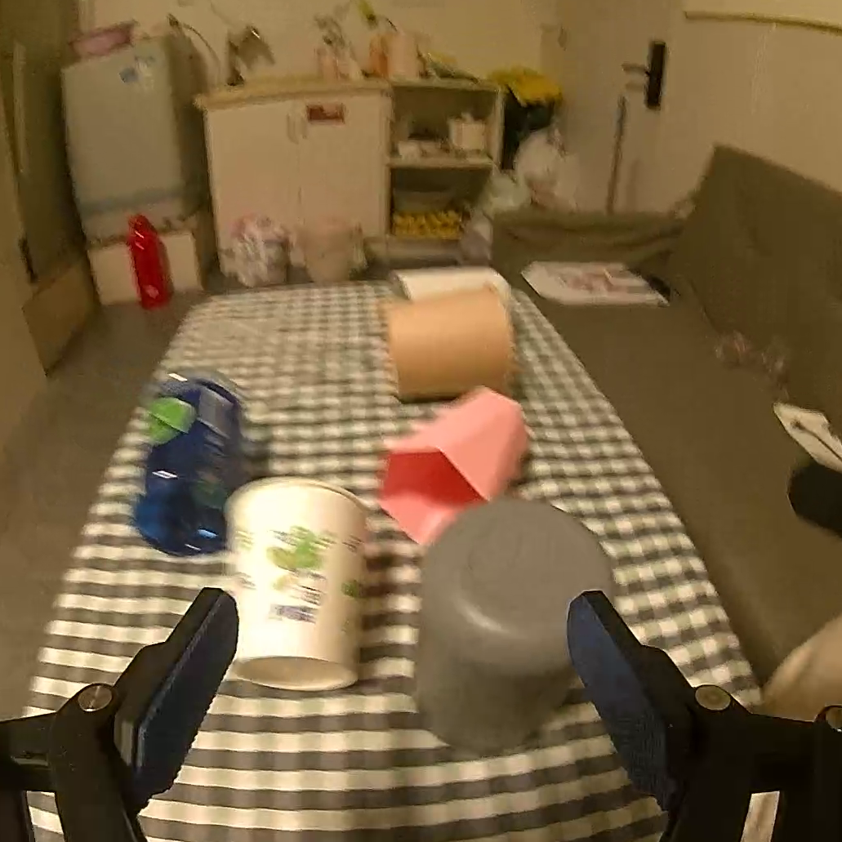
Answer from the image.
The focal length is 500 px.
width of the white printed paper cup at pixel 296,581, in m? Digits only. 0.059
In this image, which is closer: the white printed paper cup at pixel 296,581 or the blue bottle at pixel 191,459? white printed paper cup
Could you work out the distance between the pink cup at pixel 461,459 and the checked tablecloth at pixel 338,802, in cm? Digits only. 17.2
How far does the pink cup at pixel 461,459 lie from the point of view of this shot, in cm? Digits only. 25.2
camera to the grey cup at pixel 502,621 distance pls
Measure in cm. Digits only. 14.1
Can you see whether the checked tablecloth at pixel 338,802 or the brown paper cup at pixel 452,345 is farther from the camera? brown paper cup
